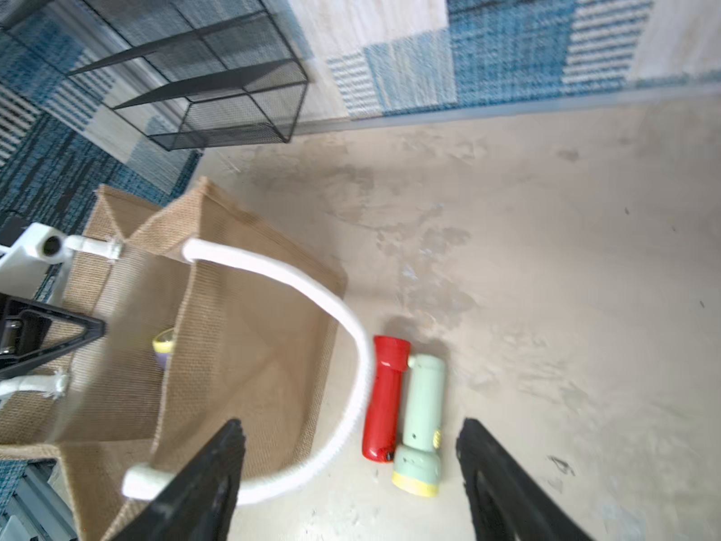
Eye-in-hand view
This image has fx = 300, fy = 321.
* **gripper tip distance to the pale green flashlight at pixel (416, 459):** 9.3 inches
* **gripper tip distance to the red flashlight at pixel (391, 348):** 9.8 inches
